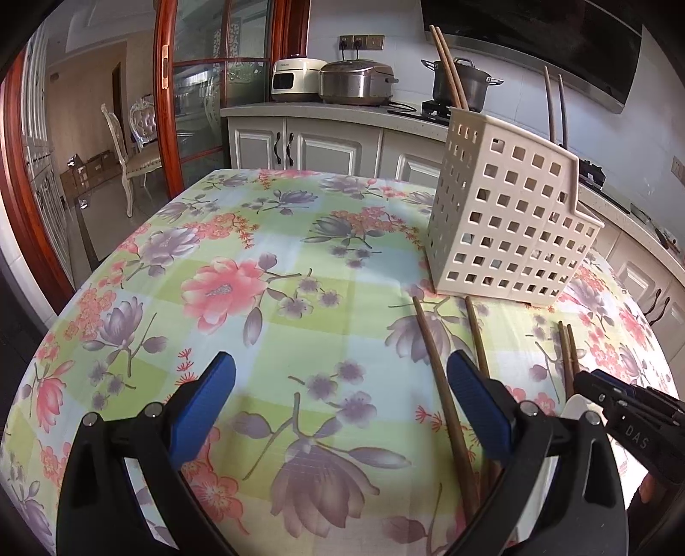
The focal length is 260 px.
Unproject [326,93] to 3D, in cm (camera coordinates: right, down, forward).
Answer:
(-5.9, -75.3, 85.9)

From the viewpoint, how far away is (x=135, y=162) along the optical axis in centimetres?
164.1

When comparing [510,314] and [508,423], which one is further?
[510,314]

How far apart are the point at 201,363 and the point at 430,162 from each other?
705 mm

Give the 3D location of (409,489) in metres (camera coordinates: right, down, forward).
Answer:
(0.036, 0.109, 0.103)

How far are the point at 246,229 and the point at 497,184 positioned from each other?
248 millimetres

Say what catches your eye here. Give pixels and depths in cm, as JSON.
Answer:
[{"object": "rice cooker", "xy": [355, 81], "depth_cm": 79.0}, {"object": "dark stockpot", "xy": [477, 89], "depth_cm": 60.6}]

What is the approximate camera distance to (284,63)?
0.857 m

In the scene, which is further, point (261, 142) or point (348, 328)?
point (261, 142)

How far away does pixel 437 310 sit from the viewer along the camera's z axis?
203 millimetres

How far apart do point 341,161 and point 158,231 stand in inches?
26.13

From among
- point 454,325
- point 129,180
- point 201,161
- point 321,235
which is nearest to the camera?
point 454,325

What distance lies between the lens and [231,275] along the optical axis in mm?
217

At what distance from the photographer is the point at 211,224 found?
0.929 feet

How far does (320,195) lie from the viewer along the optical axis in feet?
1.160

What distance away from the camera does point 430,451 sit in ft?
0.393

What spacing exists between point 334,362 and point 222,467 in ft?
0.314

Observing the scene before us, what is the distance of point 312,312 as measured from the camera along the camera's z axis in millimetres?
194
